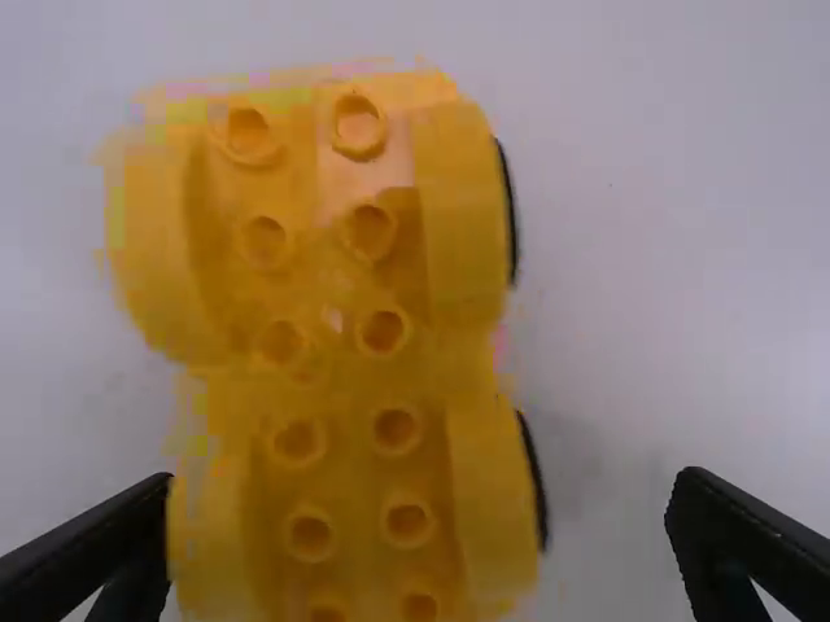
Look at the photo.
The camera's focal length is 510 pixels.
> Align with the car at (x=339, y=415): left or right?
Left.
